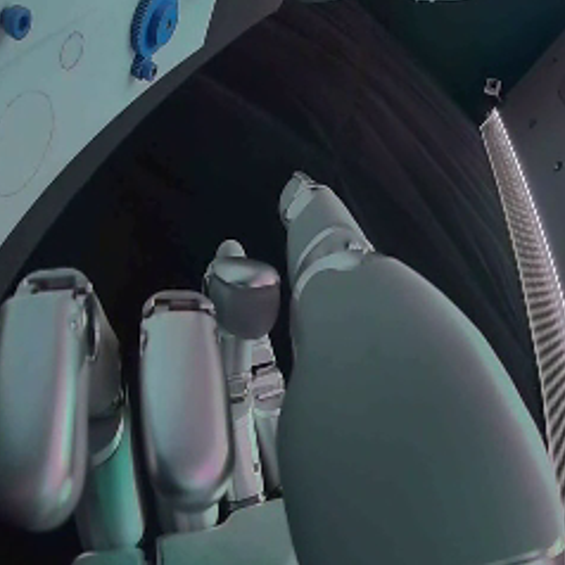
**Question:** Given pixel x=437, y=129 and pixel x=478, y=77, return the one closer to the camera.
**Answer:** Pixel x=437, y=129.

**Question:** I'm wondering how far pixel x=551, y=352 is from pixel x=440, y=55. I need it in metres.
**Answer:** 2.45 m.

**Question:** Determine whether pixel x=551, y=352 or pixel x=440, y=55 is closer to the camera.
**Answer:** Pixel x=551, y=352.

